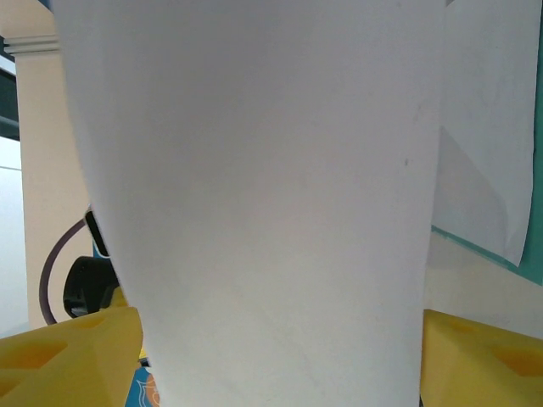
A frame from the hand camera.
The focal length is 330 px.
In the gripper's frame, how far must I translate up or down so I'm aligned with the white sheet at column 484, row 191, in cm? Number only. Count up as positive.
-8.8
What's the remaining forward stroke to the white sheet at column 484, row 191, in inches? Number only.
11.2
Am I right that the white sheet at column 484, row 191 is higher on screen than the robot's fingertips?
yes
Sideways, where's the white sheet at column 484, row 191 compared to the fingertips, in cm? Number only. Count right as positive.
+24.5
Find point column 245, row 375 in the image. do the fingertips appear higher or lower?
higher
